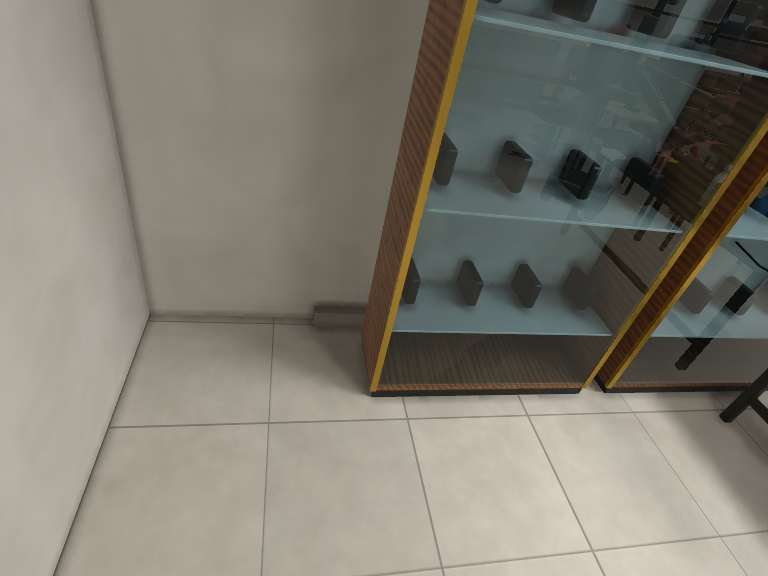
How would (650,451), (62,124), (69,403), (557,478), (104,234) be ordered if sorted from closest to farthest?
(62,124)
(69,403)
(104,234)
(557,478)
(650,451)

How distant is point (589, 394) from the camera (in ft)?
7.552

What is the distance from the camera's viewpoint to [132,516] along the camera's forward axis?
57.96 inches

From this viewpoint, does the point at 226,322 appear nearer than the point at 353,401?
No

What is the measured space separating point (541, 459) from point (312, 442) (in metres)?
0.997

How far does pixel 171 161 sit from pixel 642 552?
2368 millimetres

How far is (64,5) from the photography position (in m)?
1.238

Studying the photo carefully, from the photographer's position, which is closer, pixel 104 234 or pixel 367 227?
pixel 104 234

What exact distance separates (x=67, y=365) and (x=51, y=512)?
421mm

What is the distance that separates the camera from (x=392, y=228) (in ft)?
5.663

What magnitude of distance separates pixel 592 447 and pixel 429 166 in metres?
1.537

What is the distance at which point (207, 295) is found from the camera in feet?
7.148

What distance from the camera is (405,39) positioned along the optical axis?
160.5 centimetres

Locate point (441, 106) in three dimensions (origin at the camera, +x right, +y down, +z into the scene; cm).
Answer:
(16.2, -51.0, 124.3)

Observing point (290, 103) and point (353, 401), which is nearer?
point (290, 103)

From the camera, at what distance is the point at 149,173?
176.2cm

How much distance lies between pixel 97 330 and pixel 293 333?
89.6 centimetres

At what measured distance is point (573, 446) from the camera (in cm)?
202.1

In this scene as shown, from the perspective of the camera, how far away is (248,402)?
189.7 centimetres

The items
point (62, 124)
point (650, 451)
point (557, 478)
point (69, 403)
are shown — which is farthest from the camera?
point (650, 451)

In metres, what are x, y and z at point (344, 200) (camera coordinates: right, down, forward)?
(-0.176, -0.390, 1.972)

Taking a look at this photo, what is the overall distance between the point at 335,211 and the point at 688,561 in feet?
6.518

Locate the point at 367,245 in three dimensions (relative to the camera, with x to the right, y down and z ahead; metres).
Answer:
(-0.080, -0.206, 2.142)
